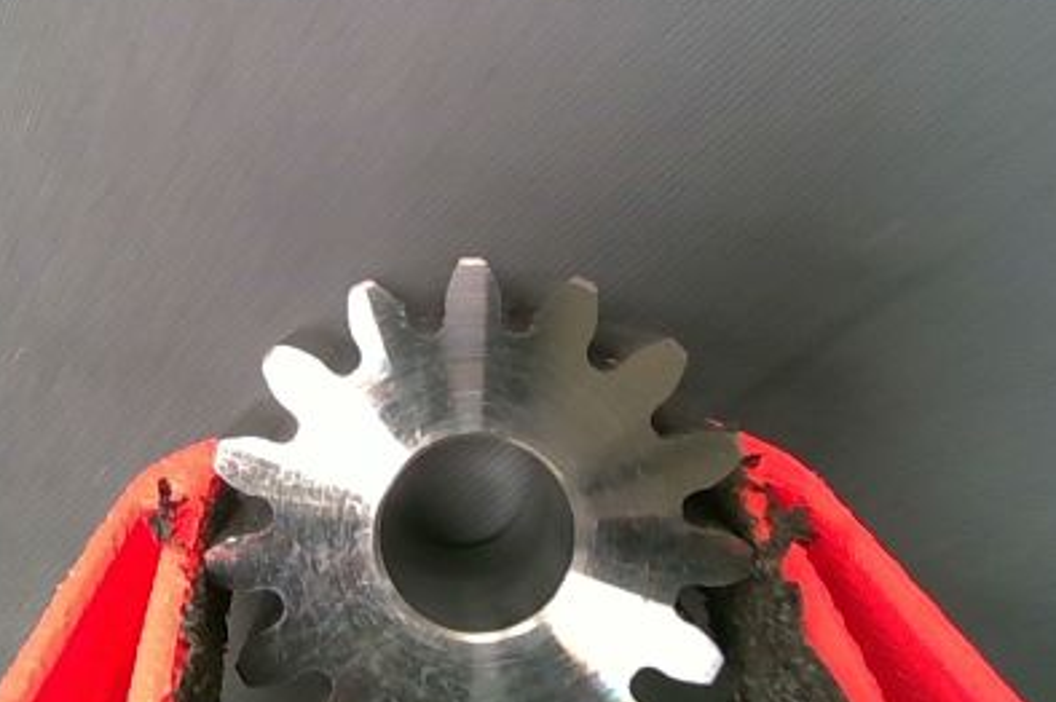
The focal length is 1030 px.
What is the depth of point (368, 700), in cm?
7.5
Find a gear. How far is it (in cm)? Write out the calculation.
Position in the image: (478, 553)
Edge pixels: (242, 534), (727, 534)
Apparent size = 727 - 242 = 485 px
Physical size: about 3.7 cm
Distance = focal length * physical size / apparent size = 1030 * 3.7 / 485 = 7.9 cm
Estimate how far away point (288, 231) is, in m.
0.103
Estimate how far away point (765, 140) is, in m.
0.101
